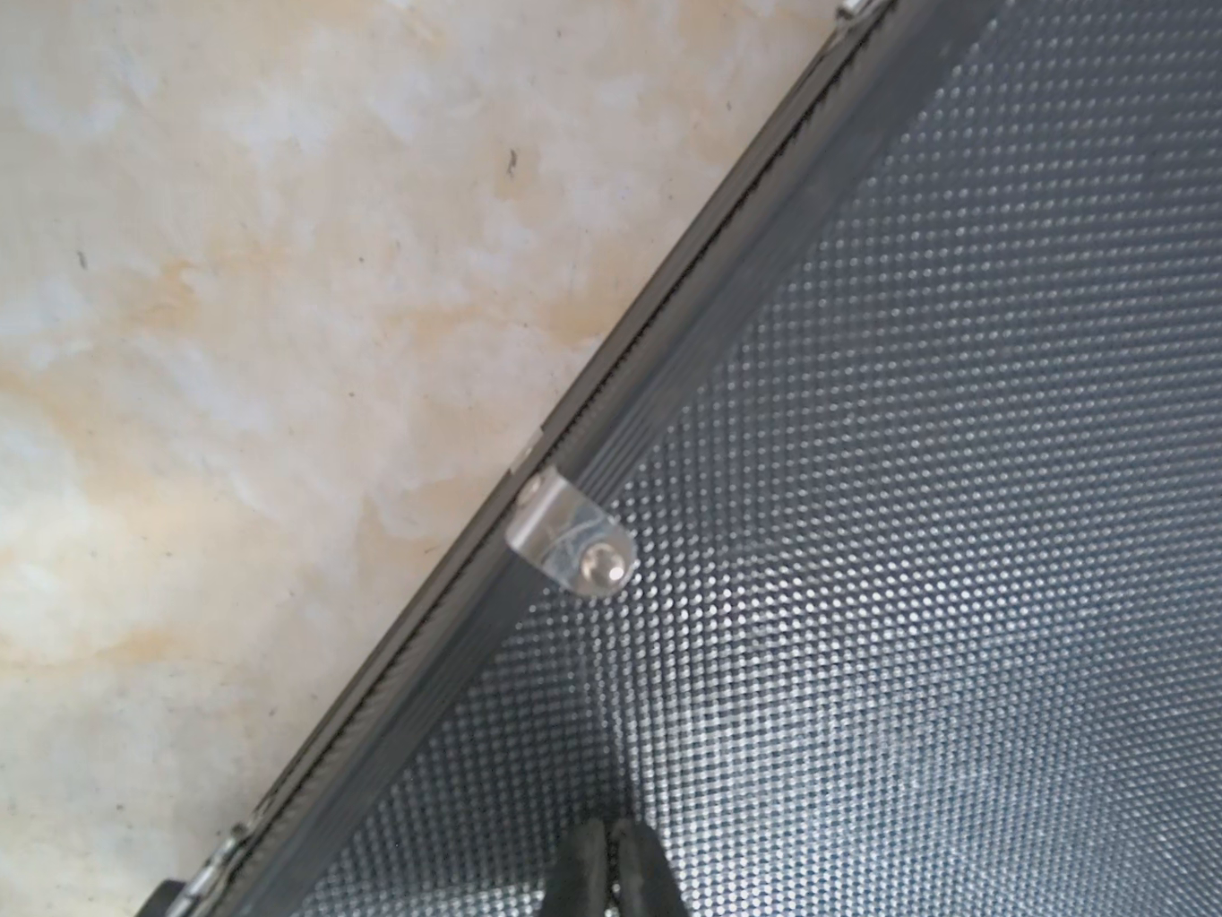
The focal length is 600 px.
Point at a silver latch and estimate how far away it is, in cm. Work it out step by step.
Location: (560, 531)
Endpoints: (518, 496), (624, 584)
Span in the image = sqrt((624 - 518)**2 + (584 - 496)**2) = 138 px
Real span ~ 1.8 cm
Depth = focal length * real span / span in the image = 600 * 1.8 / 138 = 7.8 cm
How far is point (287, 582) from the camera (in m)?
0.135
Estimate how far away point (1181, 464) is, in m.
0.093
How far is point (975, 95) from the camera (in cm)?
7.7
